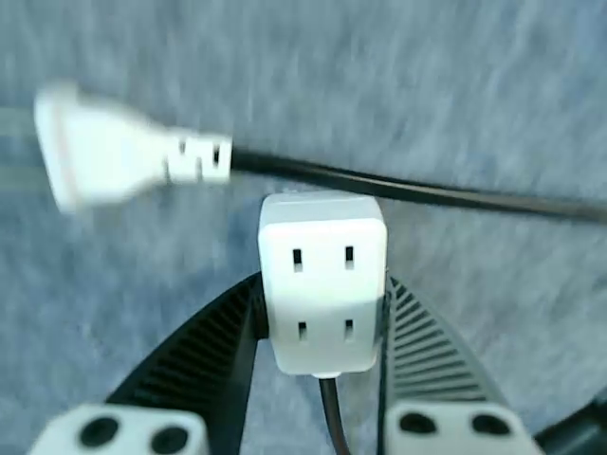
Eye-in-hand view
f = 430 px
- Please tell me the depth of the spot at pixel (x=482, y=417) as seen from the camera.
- Close to 0.077 meters.
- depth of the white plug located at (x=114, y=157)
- Maybe 0.113 meters.
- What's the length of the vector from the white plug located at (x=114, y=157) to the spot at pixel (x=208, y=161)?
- Somewhere around 0.024 meters.
